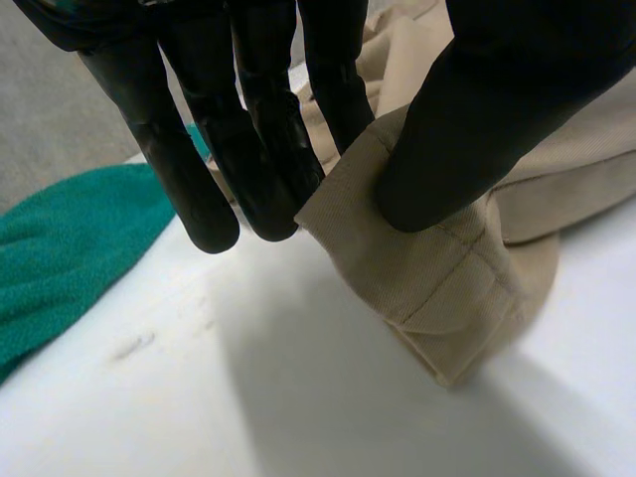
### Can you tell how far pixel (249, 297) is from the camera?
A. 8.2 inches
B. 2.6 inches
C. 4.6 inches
A

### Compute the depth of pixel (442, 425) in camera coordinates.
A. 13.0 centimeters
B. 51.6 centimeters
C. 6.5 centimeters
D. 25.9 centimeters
A

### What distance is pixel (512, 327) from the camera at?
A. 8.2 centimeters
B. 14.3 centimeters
B

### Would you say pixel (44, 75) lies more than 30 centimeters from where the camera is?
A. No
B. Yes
B

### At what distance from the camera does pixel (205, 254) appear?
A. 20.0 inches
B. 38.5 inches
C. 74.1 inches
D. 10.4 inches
D

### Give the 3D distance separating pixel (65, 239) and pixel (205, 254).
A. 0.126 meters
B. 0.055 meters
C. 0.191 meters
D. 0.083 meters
A

